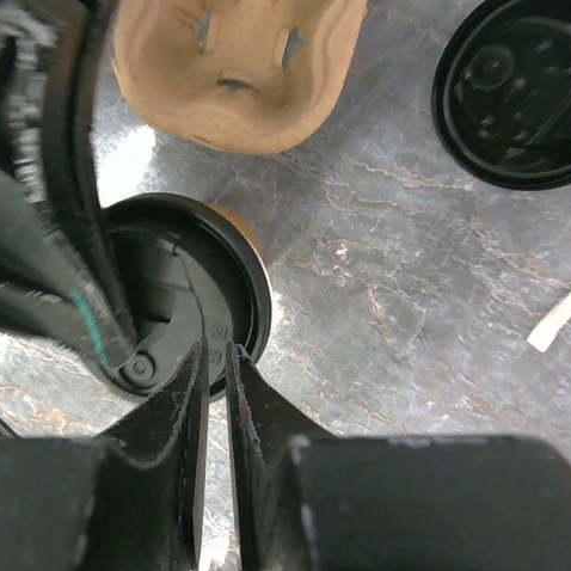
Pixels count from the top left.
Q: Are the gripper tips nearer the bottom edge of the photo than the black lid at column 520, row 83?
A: yes
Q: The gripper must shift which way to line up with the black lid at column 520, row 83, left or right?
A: right
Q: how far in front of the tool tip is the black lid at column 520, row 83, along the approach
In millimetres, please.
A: approximately 132 millimetres
